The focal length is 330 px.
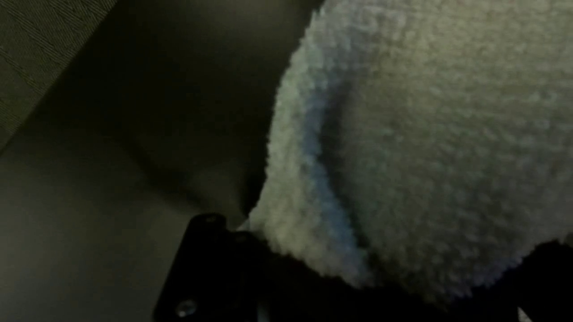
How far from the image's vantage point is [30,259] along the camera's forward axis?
7.29 inches

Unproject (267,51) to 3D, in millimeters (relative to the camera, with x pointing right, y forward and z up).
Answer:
(-8, 131, 45)

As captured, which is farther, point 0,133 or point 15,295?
point 15,295

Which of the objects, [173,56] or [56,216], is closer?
[173,56]

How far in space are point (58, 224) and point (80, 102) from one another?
7.0 cm

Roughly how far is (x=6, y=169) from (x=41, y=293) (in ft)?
0.249

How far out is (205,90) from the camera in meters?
0.140

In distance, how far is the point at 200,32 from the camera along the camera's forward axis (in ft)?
0.437

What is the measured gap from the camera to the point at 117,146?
0.155 metres

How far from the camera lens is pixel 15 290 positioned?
7.64 inches

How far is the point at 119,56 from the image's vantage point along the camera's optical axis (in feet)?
0.467

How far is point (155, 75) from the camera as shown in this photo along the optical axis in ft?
0.466

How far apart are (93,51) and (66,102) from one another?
29mm

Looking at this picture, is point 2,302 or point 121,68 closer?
point 121,68

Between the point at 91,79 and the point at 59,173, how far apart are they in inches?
2.09

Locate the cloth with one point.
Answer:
(416, 147)

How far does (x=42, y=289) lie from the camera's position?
190 mm

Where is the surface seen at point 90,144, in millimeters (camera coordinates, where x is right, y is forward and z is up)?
(-95, 157, 9)
